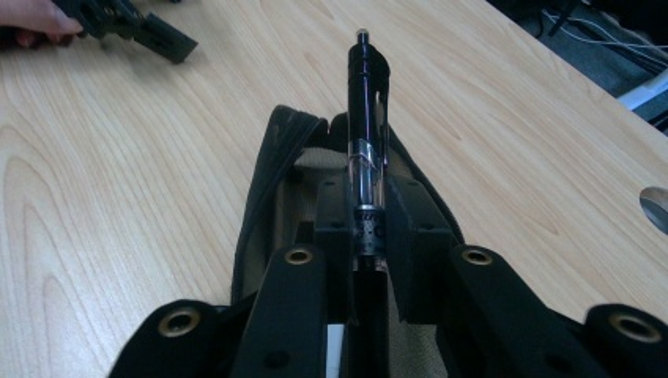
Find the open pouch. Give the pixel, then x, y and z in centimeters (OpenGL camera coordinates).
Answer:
(271, 169), at (-2.8, 0.9, -15.4)

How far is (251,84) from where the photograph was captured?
277 mm

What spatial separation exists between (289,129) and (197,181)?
8.8 centimetres

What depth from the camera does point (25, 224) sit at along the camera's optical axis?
0.19 m

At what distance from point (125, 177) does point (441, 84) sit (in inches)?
10.45

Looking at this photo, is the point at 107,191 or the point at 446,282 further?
the point at 107,191

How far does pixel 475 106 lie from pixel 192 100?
23.6 centimetres

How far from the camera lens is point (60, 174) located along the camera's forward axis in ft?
0.70

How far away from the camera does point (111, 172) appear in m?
0.22

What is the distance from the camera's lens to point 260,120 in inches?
10.16

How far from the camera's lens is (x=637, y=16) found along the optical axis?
1553 millimetres

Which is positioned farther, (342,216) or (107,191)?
(107,191)

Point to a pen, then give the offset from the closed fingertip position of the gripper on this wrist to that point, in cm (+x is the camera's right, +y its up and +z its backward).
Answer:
(366, 118), offset (0.4, 3.3, -1.8)

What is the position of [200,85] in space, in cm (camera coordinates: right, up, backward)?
(-10.4, 8.1, -26.9)

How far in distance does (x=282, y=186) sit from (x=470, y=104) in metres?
0.19

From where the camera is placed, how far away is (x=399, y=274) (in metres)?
0.08

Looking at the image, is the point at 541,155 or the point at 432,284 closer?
the point at 432,284

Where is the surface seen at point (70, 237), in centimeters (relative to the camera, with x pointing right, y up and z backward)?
(-15.0, -2.8, -19.4)

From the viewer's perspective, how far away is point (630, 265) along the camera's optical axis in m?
0.24
